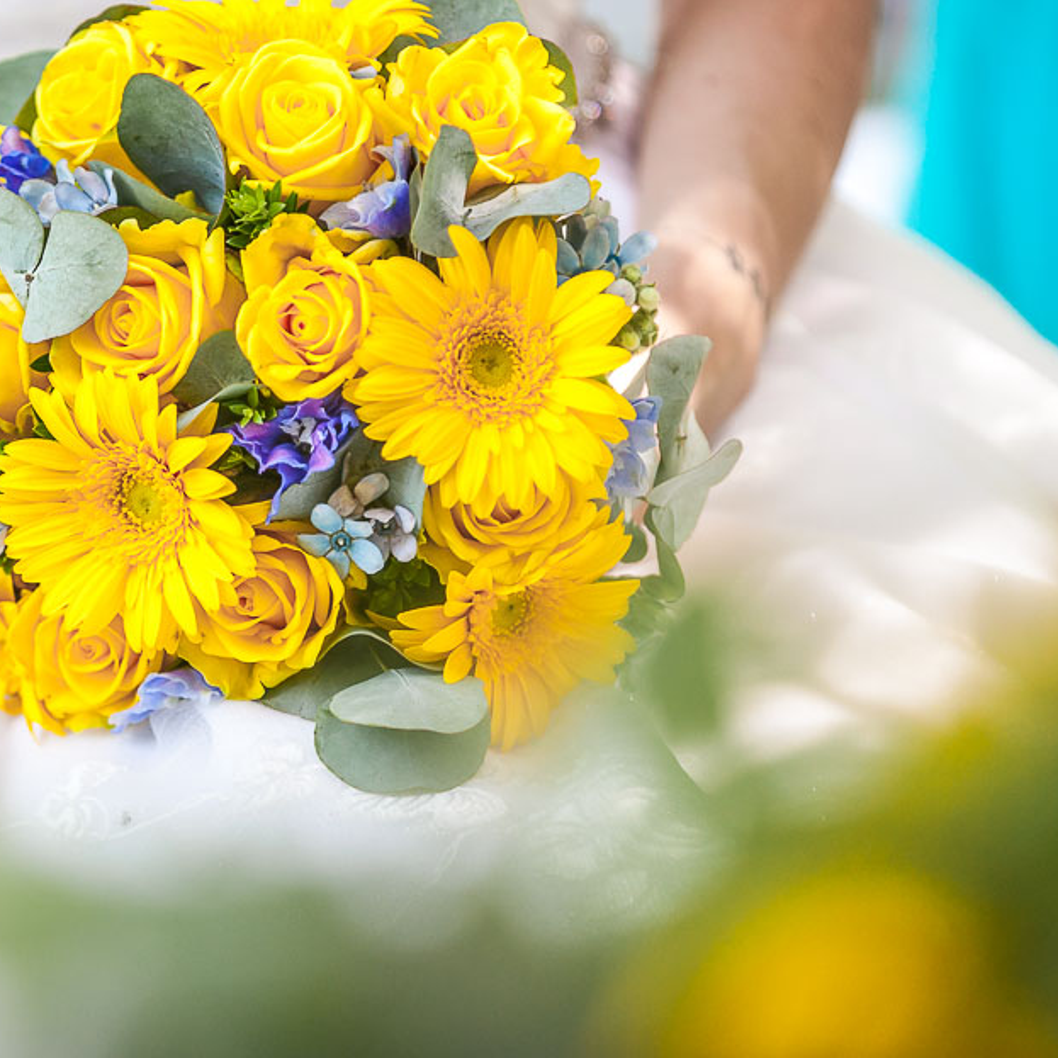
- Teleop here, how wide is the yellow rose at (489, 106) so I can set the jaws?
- 69 millimetres.
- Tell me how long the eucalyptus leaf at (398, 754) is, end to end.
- 51 millimetres.
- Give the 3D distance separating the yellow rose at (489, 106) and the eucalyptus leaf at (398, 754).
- 199 millimetres.
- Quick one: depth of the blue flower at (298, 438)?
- 678 millimetres.
